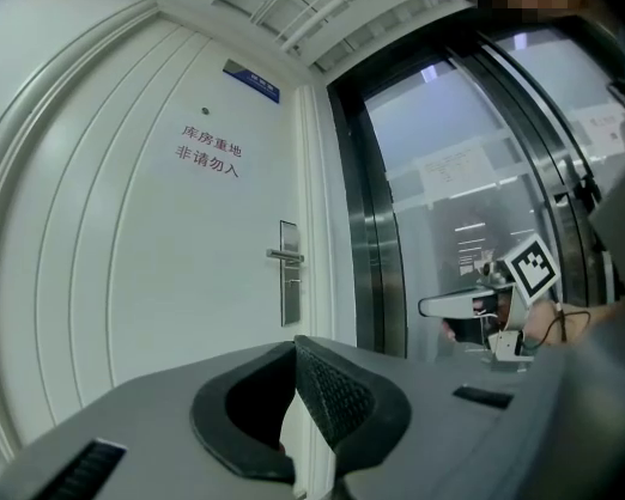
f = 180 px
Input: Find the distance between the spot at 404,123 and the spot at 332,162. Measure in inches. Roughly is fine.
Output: I get 21 inches.
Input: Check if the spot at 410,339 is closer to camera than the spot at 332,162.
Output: Yes
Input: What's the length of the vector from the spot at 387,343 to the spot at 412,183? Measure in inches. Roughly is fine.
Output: Estimated: 32 inches.
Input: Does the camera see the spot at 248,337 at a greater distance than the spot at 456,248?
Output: No
